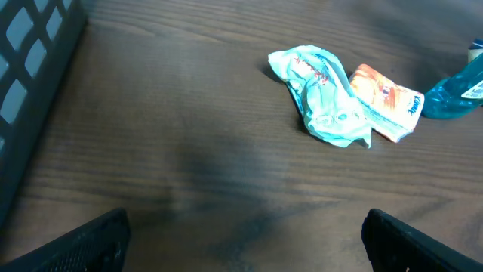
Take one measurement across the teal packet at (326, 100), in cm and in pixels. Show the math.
True size ≈ 10.2 cm
Endpoints: (296, 48), (350, 142)
Size in the image = sqrt((350 - 296)^2 + (142 - 48)^2) = 108 px
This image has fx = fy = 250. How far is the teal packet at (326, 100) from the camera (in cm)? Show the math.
Depth = focal length * true size / size in the image = 250 * 10.2 / 108 = 23.6 cm
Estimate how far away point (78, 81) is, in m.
0.21
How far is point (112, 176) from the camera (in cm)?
17.9
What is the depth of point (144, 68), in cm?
23.3
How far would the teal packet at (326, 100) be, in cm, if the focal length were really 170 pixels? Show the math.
Depth = focal length * true size / size in the image = 170 * 10.2 / 108 = 16.1 cm
